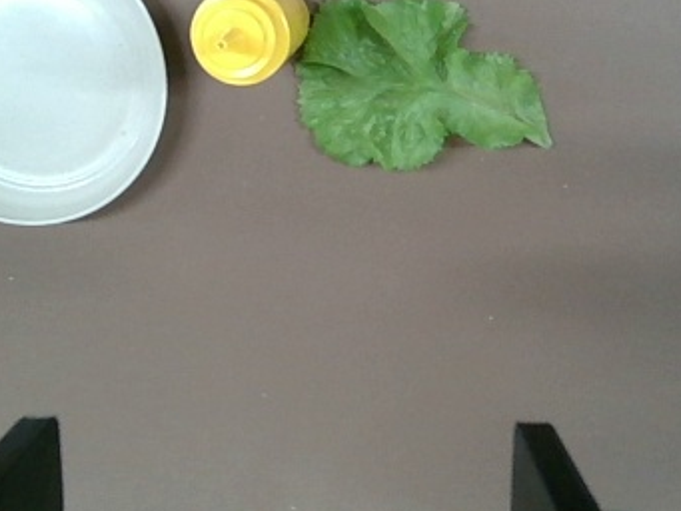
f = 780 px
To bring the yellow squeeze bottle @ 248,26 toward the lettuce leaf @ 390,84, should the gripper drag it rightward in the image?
yes
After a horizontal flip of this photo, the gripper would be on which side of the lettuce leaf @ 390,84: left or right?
right
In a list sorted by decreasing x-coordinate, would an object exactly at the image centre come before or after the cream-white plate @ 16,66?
before
